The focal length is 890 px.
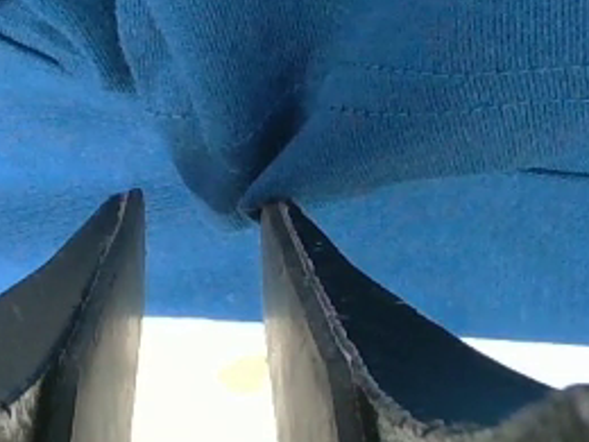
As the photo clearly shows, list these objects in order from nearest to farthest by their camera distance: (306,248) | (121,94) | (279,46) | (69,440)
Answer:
(69,440) → (306,248) → (279,46) → (121,94)

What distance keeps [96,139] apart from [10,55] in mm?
29

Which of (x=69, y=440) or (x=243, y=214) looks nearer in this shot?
(x=69, y=440)

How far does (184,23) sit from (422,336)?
0.062 m

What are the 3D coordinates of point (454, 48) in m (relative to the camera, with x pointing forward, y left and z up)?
(0.139, -0.025, 0.027)

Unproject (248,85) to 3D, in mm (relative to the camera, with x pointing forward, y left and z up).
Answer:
(140, 7, 22)

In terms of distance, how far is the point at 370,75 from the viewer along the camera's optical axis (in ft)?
0.472

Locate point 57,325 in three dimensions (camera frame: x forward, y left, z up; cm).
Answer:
(8.9, 2.4, -1.0)

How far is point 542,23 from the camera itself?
5.30 inches

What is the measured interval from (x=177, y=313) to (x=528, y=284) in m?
0.079

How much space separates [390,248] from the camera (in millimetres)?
185

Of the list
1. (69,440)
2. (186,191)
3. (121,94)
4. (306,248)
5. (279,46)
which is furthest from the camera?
(186,191)

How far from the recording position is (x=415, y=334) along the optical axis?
0.090 meters

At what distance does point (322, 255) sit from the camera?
114mm

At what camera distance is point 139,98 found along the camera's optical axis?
152 millimetres

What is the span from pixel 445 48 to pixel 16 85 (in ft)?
0.267

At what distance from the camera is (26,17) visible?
0.148 meters

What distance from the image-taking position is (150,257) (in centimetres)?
20.0

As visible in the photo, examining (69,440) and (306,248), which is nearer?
(69,440)

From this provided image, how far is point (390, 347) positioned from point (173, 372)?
0.510 feet

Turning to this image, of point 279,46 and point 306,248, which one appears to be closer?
point 306,248

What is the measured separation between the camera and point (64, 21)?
5.49 inches
